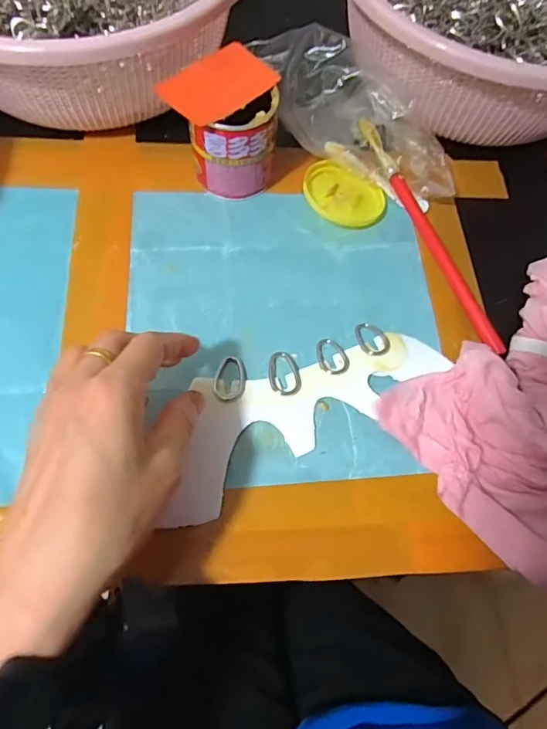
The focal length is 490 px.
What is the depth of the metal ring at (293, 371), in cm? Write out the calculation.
Edges: (284, 351), (284, 396)
Real span parallel to the image plane ~ 3.0 cm
Apparent span = 396 - 351 = 45 px
Depth = focal length * real span / apparent span = 490 * 3.0 / 45 = 32.7 cm
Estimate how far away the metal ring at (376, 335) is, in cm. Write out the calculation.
Edges: (356, 340), (389, 340)
Real span parallel to the image plane ~ 2.3 cm
Apparent span = 389 - 356 = 33 px
Depth = focal length * real span / apparent span = 490 * 2.3 / 33 = 34.2 cm
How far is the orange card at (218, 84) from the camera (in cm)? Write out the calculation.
Edges: (176, 111), (261, 60)
Real span parallel to the image plane ~ 7.0 cm
Apparent span = sqrt((261 - 176)**2 + (111 - 60)**2) = 99 px
Depth = focal length * real span / apparent span = 490 * 7.0 / 99 = 34.6 cm
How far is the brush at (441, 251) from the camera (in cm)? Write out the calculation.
Edges: (361, 121), (500, 356)
Real span parallel to the image plane ~ 20.9 cm
Apparent span = sqrt((500 - 361)**2 + (356 - 121)**2) = 273 px
Depth = focal length * real span / apparent span = 490 * 20.9 / 273 = 37.5 cm
